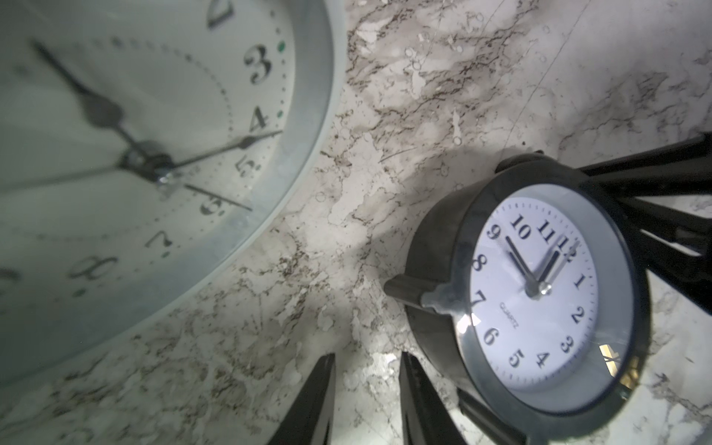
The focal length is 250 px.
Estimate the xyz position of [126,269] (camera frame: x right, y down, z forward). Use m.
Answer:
(-0.066, 0.011, 0.068)

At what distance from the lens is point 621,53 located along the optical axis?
181 millimetres

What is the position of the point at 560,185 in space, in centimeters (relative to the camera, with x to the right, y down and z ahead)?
(8.5, -1.7, 10.8)

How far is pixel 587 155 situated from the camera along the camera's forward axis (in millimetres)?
163

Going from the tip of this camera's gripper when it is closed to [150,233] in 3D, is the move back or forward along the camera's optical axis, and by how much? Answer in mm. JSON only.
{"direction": "back", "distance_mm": 27}

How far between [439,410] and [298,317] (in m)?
0.07

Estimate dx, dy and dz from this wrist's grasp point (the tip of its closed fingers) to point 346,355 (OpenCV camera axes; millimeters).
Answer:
(-8, 4, 18)

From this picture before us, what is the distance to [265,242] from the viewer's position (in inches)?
4.29

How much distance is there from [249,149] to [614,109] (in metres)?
0.24

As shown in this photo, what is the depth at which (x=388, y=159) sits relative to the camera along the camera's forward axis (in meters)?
0.13

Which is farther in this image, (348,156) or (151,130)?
(348,156)

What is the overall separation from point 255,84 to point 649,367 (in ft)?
0.84

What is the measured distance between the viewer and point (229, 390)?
100 millimetres

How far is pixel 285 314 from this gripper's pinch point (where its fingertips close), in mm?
39

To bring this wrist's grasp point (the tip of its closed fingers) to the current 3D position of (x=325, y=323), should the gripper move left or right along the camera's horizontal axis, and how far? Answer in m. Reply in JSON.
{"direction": "left", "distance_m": 0.017}

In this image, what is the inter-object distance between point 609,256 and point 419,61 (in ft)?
0.42

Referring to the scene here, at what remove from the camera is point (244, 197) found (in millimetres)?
91

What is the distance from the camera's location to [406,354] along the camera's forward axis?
0.09 metres

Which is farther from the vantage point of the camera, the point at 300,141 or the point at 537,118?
the point at 537,118

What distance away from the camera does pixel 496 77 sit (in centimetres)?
15.0

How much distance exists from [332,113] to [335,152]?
1.68 inches

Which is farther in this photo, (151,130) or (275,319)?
(275,319)

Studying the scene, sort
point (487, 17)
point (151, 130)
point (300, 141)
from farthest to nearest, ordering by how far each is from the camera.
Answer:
point (487, 17), point (300, 141), point (151, 130)

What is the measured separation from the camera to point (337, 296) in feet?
0.38

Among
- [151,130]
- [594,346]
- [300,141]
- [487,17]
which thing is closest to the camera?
[151,130]

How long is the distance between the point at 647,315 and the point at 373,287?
0.12 meters

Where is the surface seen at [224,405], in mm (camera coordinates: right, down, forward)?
(-56, 67, 99)
